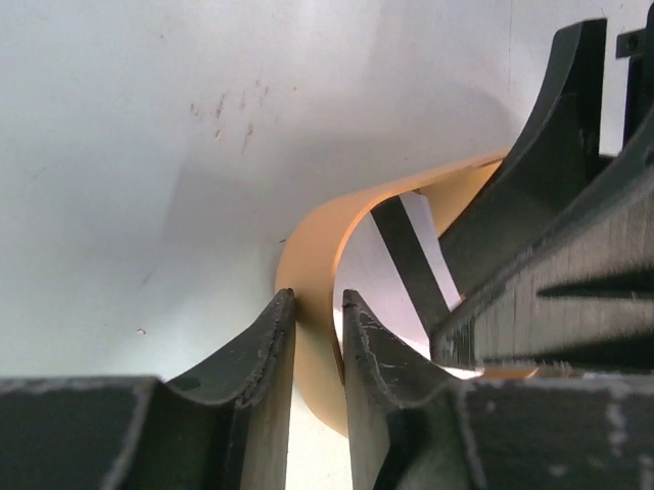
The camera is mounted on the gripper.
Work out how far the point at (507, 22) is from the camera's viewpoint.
Approximately 0.264 m
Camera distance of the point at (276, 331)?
Approximately 0.104 m
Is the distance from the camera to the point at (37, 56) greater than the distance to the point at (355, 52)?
No
